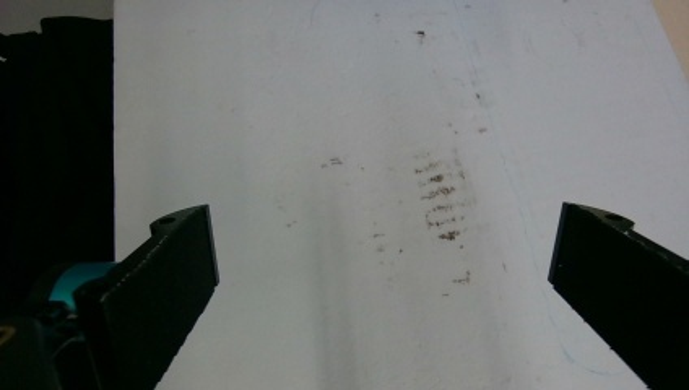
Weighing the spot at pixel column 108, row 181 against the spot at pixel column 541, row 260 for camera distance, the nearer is the spot at pixel column 541, row 260.
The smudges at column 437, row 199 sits two hundred seventy-six millimetres from the camera.
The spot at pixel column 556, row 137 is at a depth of two hundred ninety-nine millimetres.
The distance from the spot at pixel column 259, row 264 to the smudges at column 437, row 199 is one hundred forty-three millimetres.
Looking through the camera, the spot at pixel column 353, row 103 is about two hundred ninety-one millimetres away.
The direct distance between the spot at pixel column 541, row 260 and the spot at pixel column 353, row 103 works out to one hundred ninety-two millimetres.
